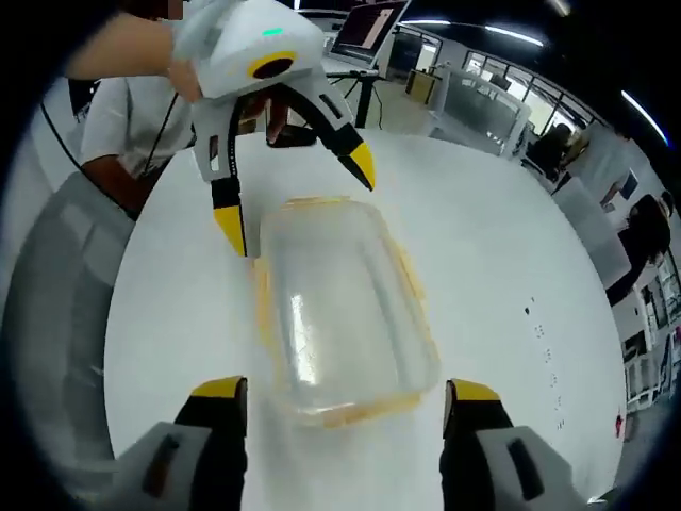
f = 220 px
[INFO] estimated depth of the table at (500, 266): 10.8 inches
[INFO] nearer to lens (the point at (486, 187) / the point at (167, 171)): the point at (167, 171)
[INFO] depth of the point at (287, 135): 14.5 inches
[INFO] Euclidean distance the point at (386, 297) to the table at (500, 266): 7.8 inches
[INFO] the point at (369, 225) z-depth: 11.2 inches
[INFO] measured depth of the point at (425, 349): 8.0 inches
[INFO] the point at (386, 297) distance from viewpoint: 9.1 inches
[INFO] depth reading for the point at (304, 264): 9.6 inches
